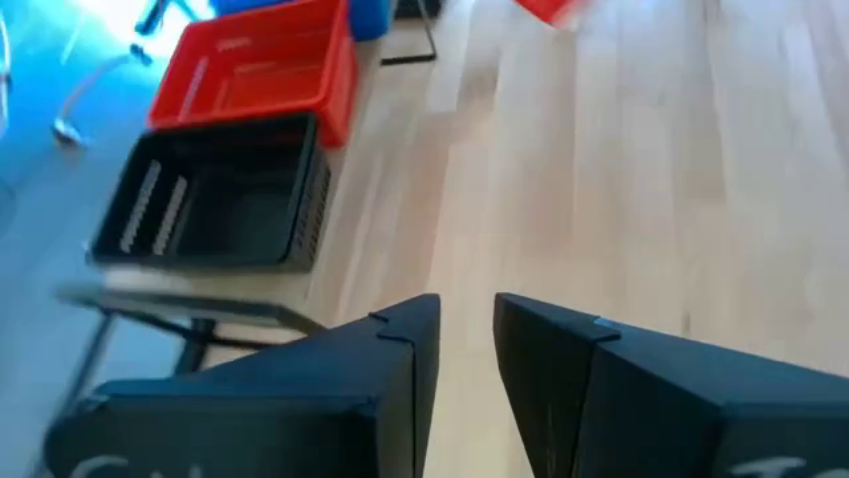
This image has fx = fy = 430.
**Quick one: lateral offset from the jaws to the black basket seen at 219,201? Roughly is fine.**
Left by 183 mm.

**To get my fingers lined up with the blue basket seen at 376,25, which way and how far do I move sideways? Roughly is fine.**
Left by 60 mm.

**Looking at this wrist-camera photo, should the end effector go up or down to be pointed right at the blue basket seen at 376,25?**
Up.

**lateral delta fingertips to the red basket seen at 263,61
Roughly is fine.**
Left by 170 mm.

**how far do the fingers have to go forward to get to the red basket seen at 263,61
Roughly is fine.**
348 mm.

**Using the camera on the wrist, should the hand be nudged up or down to point right at the red basket seen at 263,61?**
Up.

**How far ahead of the fingertips, along the approach axis, is the black basket seen at 219,201? Roughly is fine.**
247 mm.

